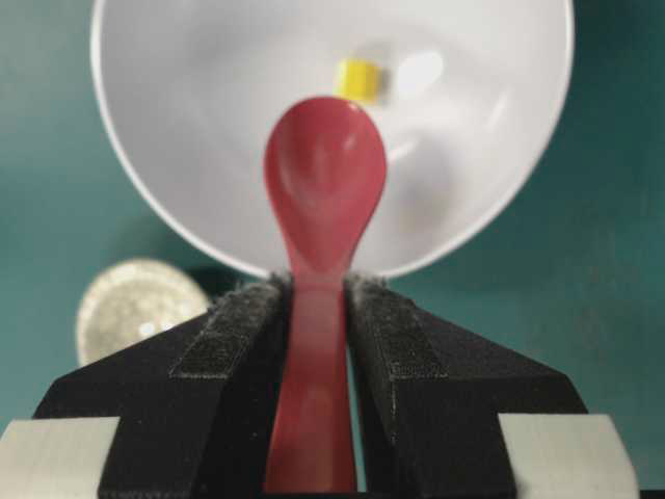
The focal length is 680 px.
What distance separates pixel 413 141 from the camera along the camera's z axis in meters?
0.26

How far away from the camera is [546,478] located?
6.9cm

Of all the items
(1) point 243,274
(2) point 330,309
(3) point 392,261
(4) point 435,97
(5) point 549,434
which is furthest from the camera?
(1) point 243,274

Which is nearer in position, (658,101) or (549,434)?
(549,434)

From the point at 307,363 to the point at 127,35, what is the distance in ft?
0.50

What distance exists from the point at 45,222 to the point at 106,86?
0.11 metres

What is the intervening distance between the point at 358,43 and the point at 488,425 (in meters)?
0.21

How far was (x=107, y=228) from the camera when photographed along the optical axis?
0.31m

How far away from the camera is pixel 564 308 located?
0.28m

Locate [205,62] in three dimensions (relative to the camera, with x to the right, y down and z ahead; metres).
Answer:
(-0.046, -0.074, 0.255)

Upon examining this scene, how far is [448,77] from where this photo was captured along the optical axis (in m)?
0.26

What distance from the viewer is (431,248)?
0.22m

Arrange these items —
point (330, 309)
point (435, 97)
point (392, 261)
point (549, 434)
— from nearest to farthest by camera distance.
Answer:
point (549, 434) → point (330, 309) → point (392, 261) → point (435, 97)

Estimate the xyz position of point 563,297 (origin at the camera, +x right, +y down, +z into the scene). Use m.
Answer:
(0.097, 0.016, 0.277)

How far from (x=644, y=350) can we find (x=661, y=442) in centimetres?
4.0

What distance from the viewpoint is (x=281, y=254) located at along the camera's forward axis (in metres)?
0.24

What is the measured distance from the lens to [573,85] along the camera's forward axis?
0.873 feet

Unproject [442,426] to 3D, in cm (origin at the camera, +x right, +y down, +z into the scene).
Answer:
(1.3, 1.9, 7.7)

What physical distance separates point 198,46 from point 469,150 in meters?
0.11

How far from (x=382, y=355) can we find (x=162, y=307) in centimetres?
22.4

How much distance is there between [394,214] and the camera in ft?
0.81

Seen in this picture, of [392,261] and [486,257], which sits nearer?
[392,261]

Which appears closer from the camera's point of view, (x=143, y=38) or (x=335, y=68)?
(x=143, y=38)
